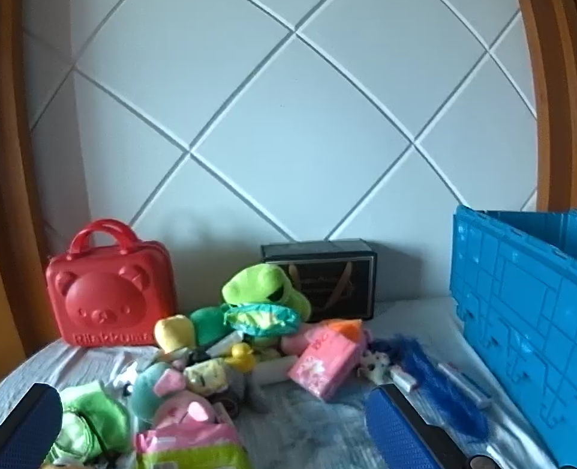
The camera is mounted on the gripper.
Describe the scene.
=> A pile of plush toys and small packs, including a bright green plush and a pink floral pack, lies on a wrinkled light cloth. A red case with a bear face stands on the left, a dark box sits behind the pile, and a blue crate is on the right. Behind them is a pale panel with a diamond pattern and wooden edges, and two blue gripper tips show at the bottom.
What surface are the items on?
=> A light, wrinkled cloth, like a bedsheet.
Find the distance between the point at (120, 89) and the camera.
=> 0.852 m
